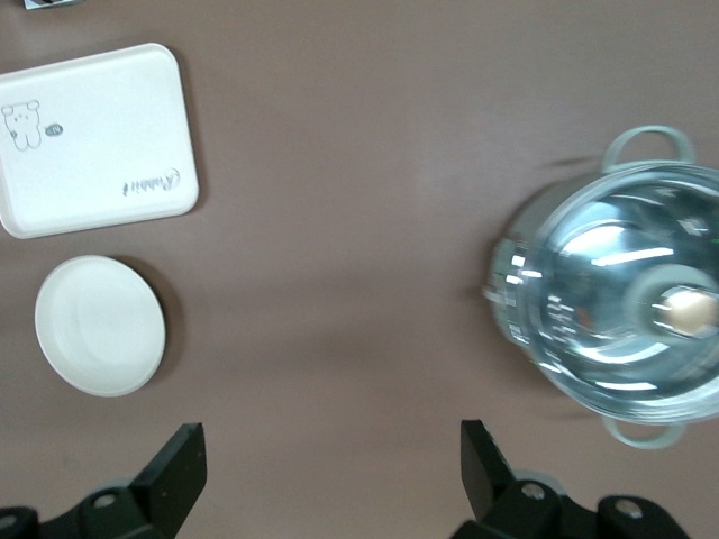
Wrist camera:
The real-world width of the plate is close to 20.5 cm.
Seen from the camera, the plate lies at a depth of 62.2 cm.
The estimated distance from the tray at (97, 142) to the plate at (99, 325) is 25.7 cm.
